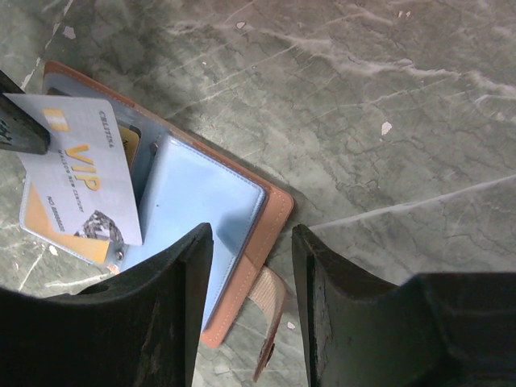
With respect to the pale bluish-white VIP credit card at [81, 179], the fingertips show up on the right side of the frame.
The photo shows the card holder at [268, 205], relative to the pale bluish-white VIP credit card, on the right.
